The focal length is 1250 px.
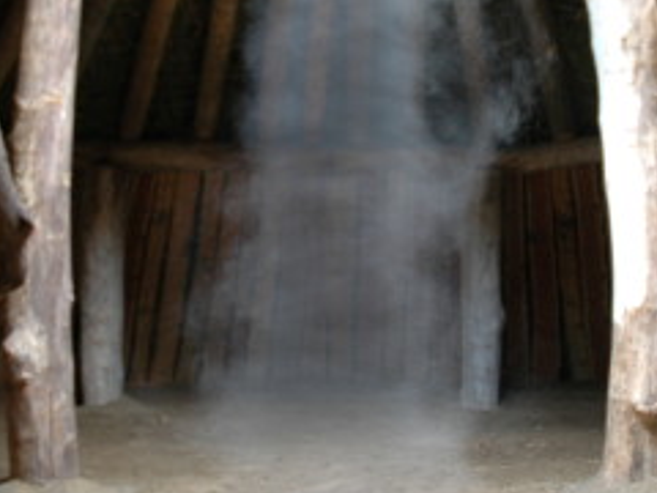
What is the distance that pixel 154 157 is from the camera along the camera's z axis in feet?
29.7

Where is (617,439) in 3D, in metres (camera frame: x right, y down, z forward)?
(1.32, 0.88, 5.69)

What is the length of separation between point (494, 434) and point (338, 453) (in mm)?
1096

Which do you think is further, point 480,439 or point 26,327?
point 480,439

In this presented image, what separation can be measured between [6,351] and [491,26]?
4.36 m

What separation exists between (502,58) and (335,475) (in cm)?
355

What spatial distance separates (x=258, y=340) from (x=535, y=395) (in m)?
2.12

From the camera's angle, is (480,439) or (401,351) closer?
(480,439)

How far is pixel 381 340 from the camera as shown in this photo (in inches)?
374

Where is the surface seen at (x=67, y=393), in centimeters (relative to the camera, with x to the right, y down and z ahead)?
(-119, 67, 588)

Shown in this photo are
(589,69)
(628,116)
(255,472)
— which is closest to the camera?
(628,116)

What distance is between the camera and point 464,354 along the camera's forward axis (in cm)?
879

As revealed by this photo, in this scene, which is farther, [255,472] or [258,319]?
[258,319]

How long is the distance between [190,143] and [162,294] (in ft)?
3.83

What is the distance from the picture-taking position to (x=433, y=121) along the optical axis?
9.39 metres

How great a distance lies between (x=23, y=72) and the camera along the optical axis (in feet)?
19.1

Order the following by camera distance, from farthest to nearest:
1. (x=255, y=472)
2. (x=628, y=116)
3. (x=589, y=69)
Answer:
(x=589, y=69) → (x=255, y=472) → (x=628, y=116)

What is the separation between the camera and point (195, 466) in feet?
22.5

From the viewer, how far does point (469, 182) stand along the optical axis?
8831mm

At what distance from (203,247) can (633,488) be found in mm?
4688

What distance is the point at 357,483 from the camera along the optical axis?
6.43 meters

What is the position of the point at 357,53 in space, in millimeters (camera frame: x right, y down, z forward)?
(209, -1387, 8964)

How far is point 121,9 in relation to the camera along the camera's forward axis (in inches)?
318
